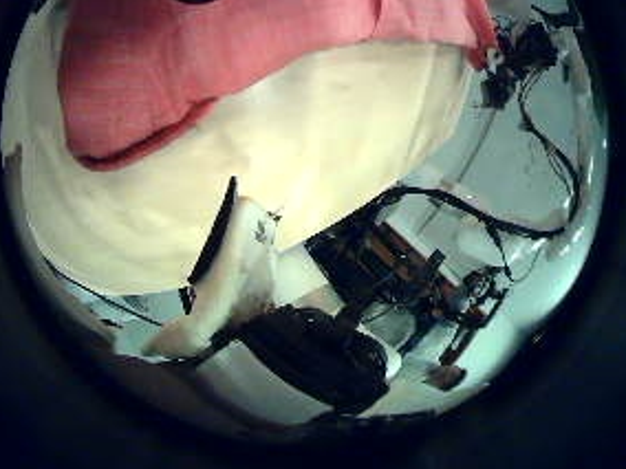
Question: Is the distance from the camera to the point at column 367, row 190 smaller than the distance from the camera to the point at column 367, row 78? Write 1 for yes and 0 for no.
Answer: 0

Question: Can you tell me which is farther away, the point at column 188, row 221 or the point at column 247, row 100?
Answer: point at column 188, row 221

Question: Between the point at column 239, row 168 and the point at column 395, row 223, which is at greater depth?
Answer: point at column 395, row 223

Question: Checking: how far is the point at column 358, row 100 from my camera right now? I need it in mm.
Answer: 111

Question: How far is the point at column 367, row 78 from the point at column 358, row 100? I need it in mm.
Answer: 22

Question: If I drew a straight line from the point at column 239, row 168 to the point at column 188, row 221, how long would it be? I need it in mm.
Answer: 68

